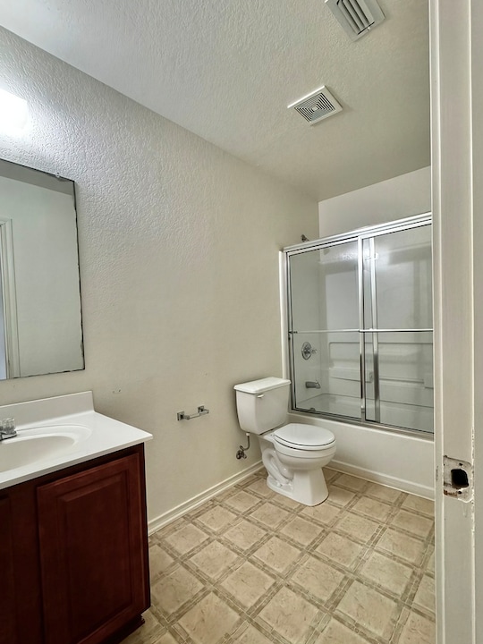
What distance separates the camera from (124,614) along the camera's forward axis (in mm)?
1086

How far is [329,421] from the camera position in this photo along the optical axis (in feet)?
8.20

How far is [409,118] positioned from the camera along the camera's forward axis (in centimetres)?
197

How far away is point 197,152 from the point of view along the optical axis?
210cm

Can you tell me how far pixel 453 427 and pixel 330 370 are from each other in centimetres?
261

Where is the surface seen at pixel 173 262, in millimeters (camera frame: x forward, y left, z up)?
(1935, 417, 361)

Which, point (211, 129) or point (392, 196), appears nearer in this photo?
point (211, 129)

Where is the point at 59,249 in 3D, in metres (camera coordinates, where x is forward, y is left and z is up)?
(1.50, 0.87, 0.34)

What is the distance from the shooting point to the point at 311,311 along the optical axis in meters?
2.95

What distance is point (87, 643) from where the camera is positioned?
0.99 meters

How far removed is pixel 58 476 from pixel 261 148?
2265mm

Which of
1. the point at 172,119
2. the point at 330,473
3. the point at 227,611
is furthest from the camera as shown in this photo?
the point at 330,473

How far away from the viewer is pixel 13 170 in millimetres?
1400

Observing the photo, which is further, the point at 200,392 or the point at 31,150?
the point at 200,392

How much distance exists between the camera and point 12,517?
870 mm

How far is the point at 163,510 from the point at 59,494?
1.03 metres

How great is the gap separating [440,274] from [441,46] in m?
0.31

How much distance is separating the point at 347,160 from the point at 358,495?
2.46 meters

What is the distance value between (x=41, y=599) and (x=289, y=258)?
8.35 ft

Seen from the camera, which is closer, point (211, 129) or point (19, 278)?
point (19, 278)

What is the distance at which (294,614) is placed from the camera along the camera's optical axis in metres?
1.20

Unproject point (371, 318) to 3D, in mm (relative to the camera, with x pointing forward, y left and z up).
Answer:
(2513, -1061, 16)

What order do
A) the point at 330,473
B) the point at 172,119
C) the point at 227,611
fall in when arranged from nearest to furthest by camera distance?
the point at 227,611 → the point at 172,119 → the point at 330,473
